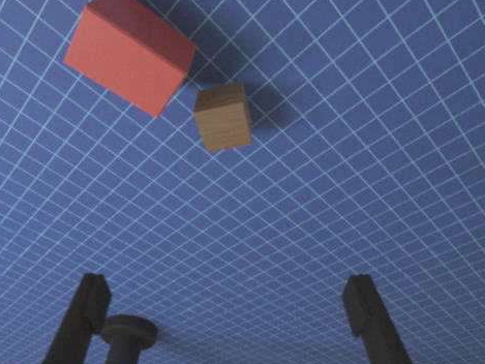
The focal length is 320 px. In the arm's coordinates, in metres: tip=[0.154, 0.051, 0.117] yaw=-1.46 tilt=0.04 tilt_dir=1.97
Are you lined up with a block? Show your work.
Block: at (223, 117)
Going straight down, the gripper lands at: (234, 74)
Offset right in the picture ≈ -0.007 m
Offset up in the picture ≈ -0.016 m
Picture right, in the arm's axes = (cos(yaw), sin(yaw)) = (cos(-1.46), sin(-1.46)) = (0.111, -0.994)
Picture up, in the arm's axes = (-sin(yaw), cos(yaw)) = (0.994, 0.111)
Move = offset right × picture right + offset up × picture up = -0.007 × (0.111, -0.994) + (-0.016) × (0.994, 0.111) = (-0.017, 0.005) m
Goal = tip + move = (0.154, 0.051) + (-0.017, 0.005) = (0.137, 0.056) m
Distance to move = √((-0.017)² + 0.005²) = 0.018 m
Lined up (within 0.02 m)? 0.018 < 0.02, so yes
